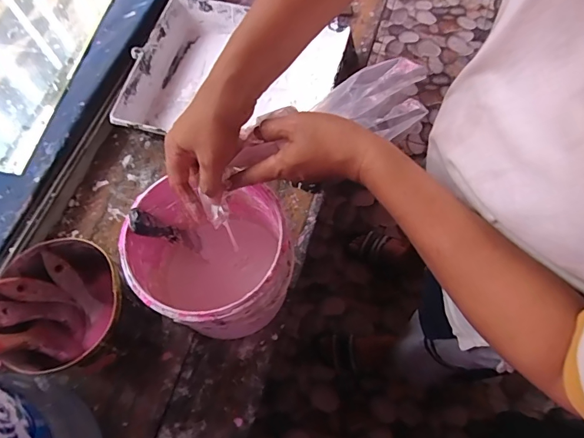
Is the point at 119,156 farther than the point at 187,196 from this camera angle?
Yes

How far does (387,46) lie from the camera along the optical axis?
1752 millimetres

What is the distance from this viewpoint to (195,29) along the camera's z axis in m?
0.82

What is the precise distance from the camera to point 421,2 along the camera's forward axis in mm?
1864

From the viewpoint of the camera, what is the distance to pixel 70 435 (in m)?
0.45

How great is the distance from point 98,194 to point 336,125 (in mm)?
496

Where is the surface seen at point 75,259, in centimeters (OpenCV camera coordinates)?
(-28.7, 5.4, 54.8)

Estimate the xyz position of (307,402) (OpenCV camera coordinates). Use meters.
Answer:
(0.045, 0.552, 1.240)

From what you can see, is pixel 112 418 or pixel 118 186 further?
pixel 118 186

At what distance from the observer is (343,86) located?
1.458ft

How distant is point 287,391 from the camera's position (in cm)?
124.6

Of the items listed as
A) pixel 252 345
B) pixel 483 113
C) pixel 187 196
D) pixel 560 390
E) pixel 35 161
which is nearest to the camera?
pixel 560 390

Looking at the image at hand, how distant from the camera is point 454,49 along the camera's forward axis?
175.5 centimetres

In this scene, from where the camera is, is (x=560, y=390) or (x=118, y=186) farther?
(x=118, y=186)

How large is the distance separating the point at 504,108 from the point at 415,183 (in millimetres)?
90

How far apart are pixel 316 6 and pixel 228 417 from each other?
1.665 ft

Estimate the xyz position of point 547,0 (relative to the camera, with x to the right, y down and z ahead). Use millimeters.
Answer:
(160, -137, 257)

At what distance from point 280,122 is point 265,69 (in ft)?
0.17

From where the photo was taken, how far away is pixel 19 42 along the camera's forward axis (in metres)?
0.76

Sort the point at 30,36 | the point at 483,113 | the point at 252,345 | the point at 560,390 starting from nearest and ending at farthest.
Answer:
the point at 560,390 → the point at 483,113 → the point at 252,345 → the point at 30,36

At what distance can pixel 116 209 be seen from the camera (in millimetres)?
678

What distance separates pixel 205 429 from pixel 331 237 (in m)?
0.91

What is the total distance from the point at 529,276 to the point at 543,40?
0.17m
